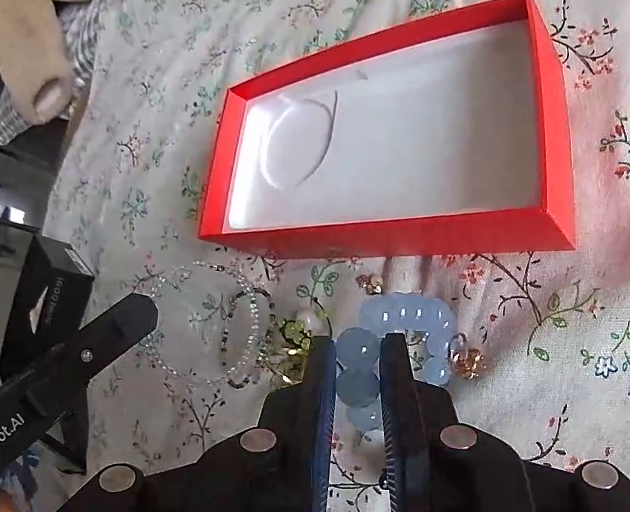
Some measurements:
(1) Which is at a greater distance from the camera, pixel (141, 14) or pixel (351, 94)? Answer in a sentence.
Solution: Pixel (141, 14) is deeper.
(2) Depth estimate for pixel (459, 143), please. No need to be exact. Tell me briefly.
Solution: Somewhere near 7 inches.
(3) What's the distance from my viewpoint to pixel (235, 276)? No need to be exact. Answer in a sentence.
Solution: That's 11 inches.
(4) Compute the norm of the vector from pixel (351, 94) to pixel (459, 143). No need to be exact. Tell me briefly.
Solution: Around 3 inches, point to point.
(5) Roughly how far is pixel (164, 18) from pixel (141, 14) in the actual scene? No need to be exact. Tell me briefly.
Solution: Roughly 2 inches in a straight line.
